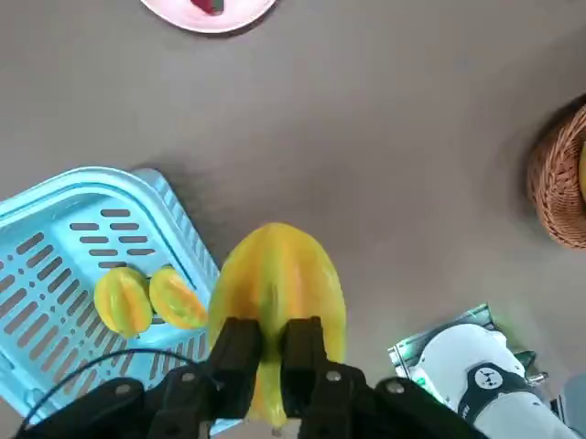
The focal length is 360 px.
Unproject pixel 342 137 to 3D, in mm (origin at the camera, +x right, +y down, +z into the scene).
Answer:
(64, -117, 485)

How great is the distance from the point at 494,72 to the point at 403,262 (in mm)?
302

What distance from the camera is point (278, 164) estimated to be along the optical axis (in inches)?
19.12

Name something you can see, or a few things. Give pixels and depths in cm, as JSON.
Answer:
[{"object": "blue plastic basket", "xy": [54, 229], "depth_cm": 46.3}]

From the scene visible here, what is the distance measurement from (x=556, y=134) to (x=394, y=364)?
0.455 metres

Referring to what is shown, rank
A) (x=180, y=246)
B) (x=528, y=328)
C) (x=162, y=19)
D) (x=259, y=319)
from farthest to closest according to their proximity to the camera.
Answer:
(x=528, y=328), (x=162, y=19), (x=180, y=246), (x=259, y=319)

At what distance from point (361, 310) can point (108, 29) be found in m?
0.528

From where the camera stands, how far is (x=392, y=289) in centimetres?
59.0

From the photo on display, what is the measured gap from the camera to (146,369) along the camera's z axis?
50.9cm

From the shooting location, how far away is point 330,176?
19.77 inches

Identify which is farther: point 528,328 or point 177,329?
point 528,328

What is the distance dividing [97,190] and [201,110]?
0.203m

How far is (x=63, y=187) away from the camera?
0.283 meters

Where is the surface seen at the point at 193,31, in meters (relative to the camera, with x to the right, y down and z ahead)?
(-0.120, -0.226, 0.414)

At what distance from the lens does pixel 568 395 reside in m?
0.765

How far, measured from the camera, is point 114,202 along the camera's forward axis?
0.468m

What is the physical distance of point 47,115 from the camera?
42.3 centimetres
